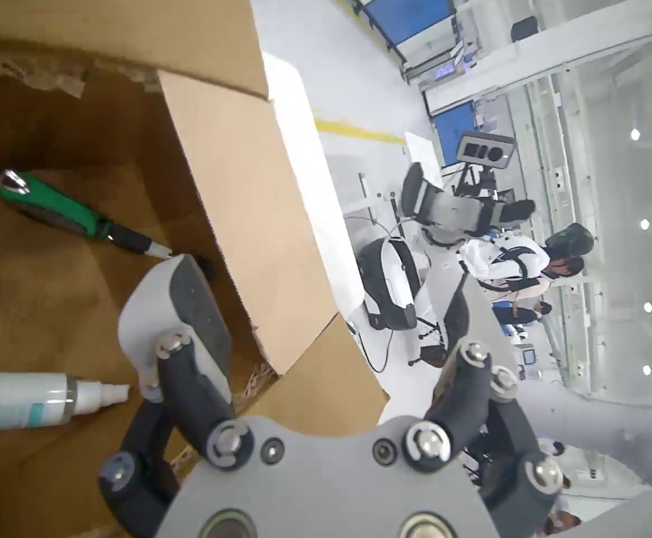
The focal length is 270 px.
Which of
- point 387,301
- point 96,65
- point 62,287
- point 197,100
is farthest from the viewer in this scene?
point 387,301

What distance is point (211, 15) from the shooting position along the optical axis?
0.617ft

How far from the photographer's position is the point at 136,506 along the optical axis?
0.196 ft

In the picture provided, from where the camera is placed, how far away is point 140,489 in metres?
0.063

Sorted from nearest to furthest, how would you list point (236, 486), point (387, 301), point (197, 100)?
point (236, 486)
point (197, 100)
point (387, 301)

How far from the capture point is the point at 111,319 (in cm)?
24.9

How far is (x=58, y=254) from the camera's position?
220 millimetres

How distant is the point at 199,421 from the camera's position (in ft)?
0.217

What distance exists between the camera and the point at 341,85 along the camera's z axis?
240.5 centimetres

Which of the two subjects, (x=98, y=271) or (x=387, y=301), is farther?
(x=387, y=301)

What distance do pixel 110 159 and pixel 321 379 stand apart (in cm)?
29.4

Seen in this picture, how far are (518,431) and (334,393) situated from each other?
0.206 m

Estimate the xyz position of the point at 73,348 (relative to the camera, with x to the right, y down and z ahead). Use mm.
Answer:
(-219, 69, 222)

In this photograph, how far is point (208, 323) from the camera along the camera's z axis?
0.100 metres

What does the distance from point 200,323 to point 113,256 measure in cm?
23.4

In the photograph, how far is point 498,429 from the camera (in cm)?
7.5

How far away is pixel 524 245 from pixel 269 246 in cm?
185.4

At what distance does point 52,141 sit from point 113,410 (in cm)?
22.3

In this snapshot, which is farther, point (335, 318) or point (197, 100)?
point (335, 318)

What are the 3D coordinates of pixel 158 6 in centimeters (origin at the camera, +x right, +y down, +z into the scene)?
(-10.7, -16.6, 15.3)

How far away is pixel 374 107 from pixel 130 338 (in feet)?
11.585

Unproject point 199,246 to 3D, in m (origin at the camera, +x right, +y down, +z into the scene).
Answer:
(-0.150, -0.027, 0.314)

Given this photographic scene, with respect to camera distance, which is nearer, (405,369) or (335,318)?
(335,318)
